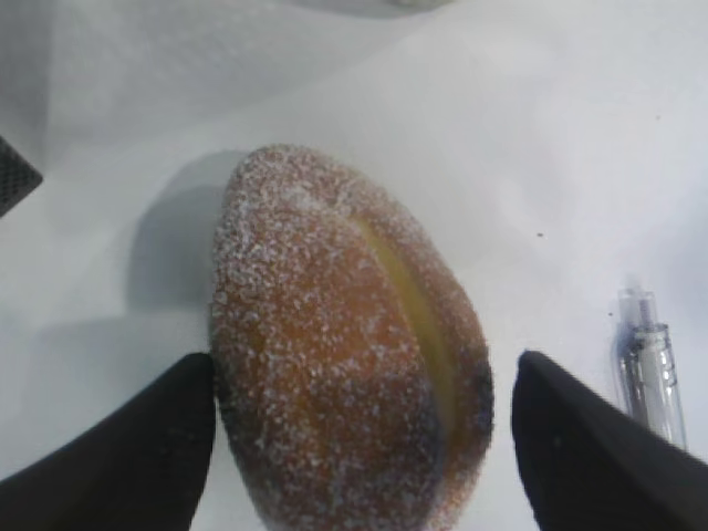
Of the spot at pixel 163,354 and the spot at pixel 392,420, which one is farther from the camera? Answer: Looks like the spot at pixel 163,354.
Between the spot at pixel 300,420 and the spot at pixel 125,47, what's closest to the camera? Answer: The spot at pixel 300,420, I think.
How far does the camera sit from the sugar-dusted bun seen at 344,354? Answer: Maybe 9.9 cm.
